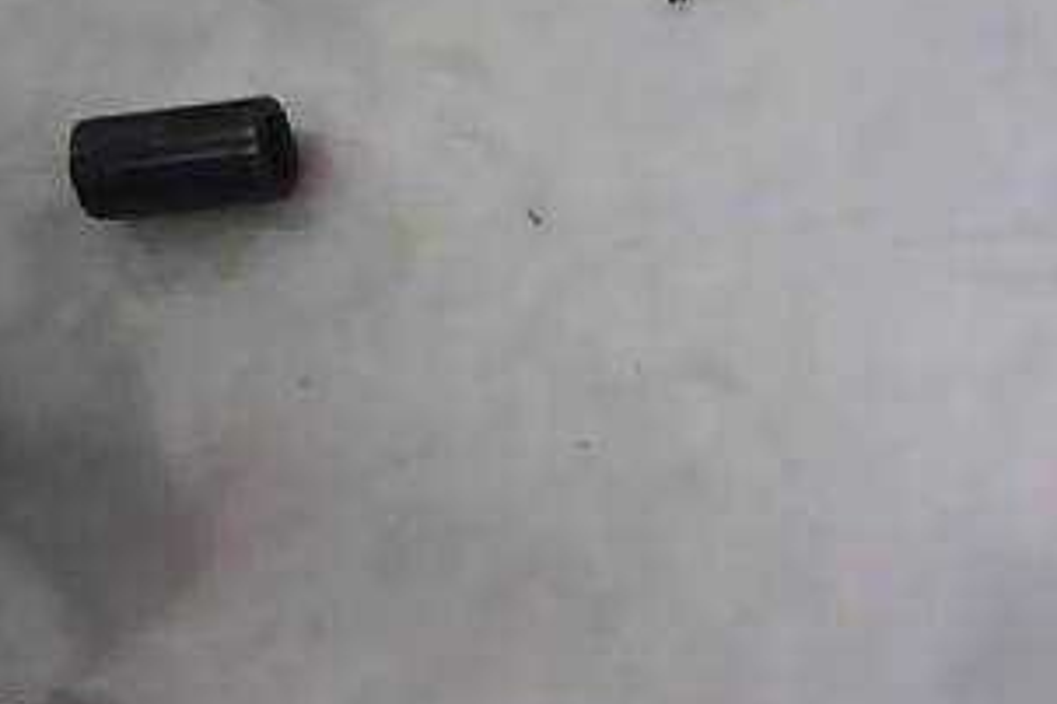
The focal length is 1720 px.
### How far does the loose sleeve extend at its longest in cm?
Around 3.5 cm long.

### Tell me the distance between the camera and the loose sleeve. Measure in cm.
Maybe 26.8 cm.

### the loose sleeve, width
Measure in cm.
About 1.6 cm.

